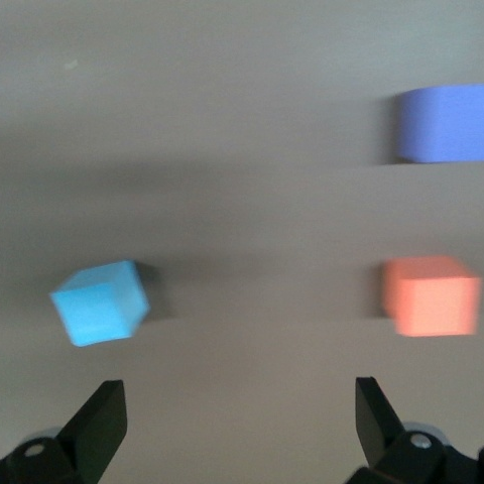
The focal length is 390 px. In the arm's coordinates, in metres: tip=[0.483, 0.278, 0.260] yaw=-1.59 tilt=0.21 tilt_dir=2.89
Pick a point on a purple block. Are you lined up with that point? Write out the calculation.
Purple block: at (455, 121)
Spot straight below the gripper: (265, 223)
Offset right in the image ~ 0.157 m
Offset up in the image ~ 0.101 m
Image right, in the arm's axes = (cos(yaw), sin(yaw)) = (cos(-1.59), sin(-1.59)) = (-0.019, -1.000)
Image up, in the arm's axes = (-sin(yaw), cos(yaw)) = (1.000, -0.019)
Move = offset right * image right + offset up * image up = 0.157 * (-0.019, -1.000) + 0.101 * (1.000, -0.019) = (0.098, -0.159) m
Goal = tip + move = (0.483, 0.278) + (0.098, -0.159) = (0.581, 0.119) m
Length of the move = sqrt(0.098**2 + (-0.159)**2) = 0.187 m
Lined up (within 0.02 m)? 0.187 >= 0.02, so no
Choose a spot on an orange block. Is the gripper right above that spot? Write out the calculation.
Orange block: at (431, 294)
Spot straight below the gripper: (265, 223)
Offset right in the image ~ 0.157 m
Offset up in the image ~ -0.055 m
Image right, in the arm's axes = (cos(yaw), sin(yaw)) = (cos(-1.59), sin(-1.59)) = (-0.019, -1.000)
Image up, in the arm's axes = (-sin(yaw), cos(yaw)) = (1.000, -0.019)
Move = offset right * image right + offset up * image up = 0.157 * (-0.019, -1.000) + (-0.055) * (1.000, -0.019) = (-0.058, -0.156) m
Goal = tip + move = (0.483, 0.278) + (-0.058, -0.156) = (0.425, 0.122) m
Length of the move = sqrt((-0.058)**2 + (-0.156)**2) = 0.166 m
Lined up (within 0.02 m)? 0.166 >= 0.02, so no
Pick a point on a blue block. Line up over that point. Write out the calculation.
Blue block: at (100, 300)
Spot straight below the gripper: (265, 223)
Offset right in the image ~ -0.155 m
Offset up in the image ~ -0.059 m
Image right, in the arm's axes = (cos(yaw), sin(yaw)) = (cos(-1.59), sin(-1.59)) = (-0.019, -1.000)
Image up, in the arm's axes = (-sin(yaw), cos(yaw)) = (1.000, -0.019)
Move = offset right * image right + offset up * image up = -0.155 * (-0.019, -1.000) + (-0.059) * (1.000, -0.019) = (-0.056, 0.156) m
Goal = tip + move = (0.483, 0.278) + (-0.056, 0.156) = (0.427, 0.434) m
Length of the move = sqrt((-0.056)**2 + 0.156**2) = 0.166 m
Lined up to begin with (within 0.02 m)? 0.166 >= 0.02, so no
